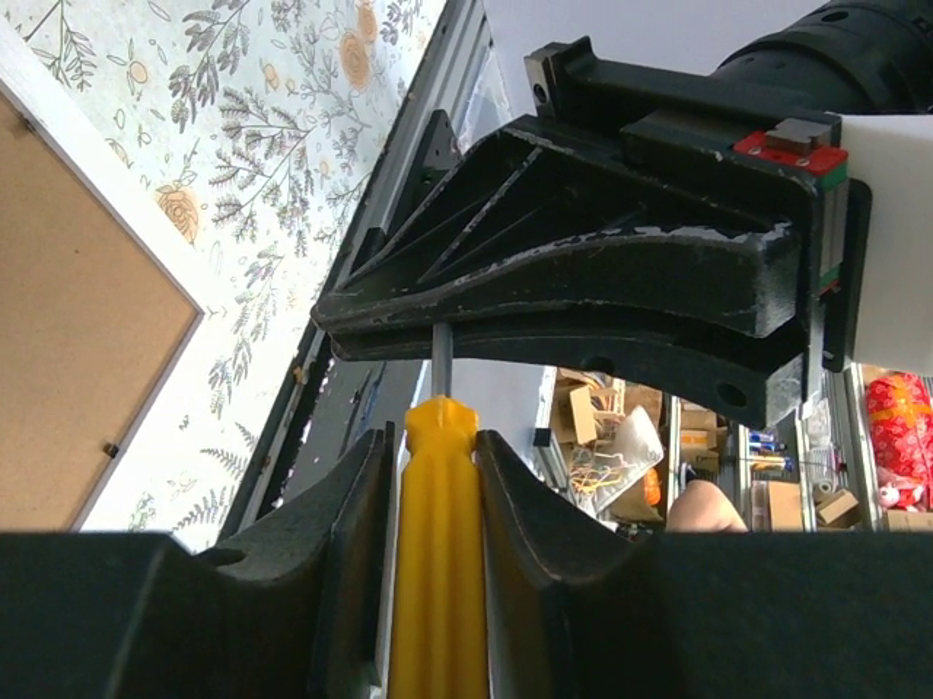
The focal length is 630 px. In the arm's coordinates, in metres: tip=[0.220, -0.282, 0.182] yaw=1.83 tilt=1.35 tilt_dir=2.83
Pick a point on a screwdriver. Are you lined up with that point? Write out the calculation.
Screwdriver: pixel (438, 647)
Where the gripper would land, going straight down: (22, 426)
Gap right in the picture ≈ -0.044 m (as if seen from straight overhead; perspective puts the point's pixel right of the landing spot)
Gap up in the picture ≈ -0.031 m
Picture right, in the arm's axes = (cos(yaw), sin(yaw)) = (cos(1.83), sin(1.83)) = (-0.256, 0.967)
Picture up, in the arm's axes = (-sin(yaw), cos(yaw)) = (-0.967, -0.256)
Move = gap right * picture right + gap up * picture up = -0.044 * (-0.256, 0.967) + (-0.031) * (-0.967, -0.256) = (0.041, -0.035) m
Target = tip + move = (0.220, -0.282) + (0.041, -0.035) = (0.261, -0.317) m
Distance to move = sqrt(0.041^2 + (-0.035)^2) = 0.054 m
Lined up (within 0.02 m)? 0.054 >= 0.02, so no
